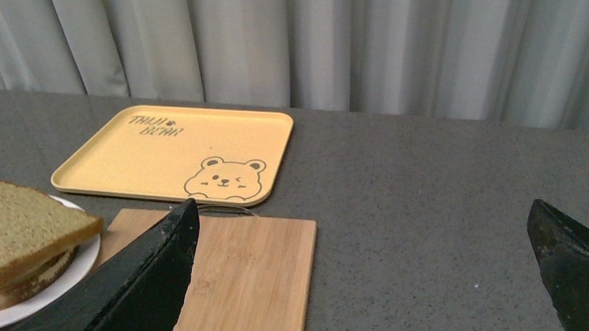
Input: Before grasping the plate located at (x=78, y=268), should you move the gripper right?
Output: no
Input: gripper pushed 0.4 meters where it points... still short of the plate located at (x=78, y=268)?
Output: no
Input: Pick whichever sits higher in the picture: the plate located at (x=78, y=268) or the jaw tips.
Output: the jaw tips
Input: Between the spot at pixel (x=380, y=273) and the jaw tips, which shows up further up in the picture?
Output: the jaw tips
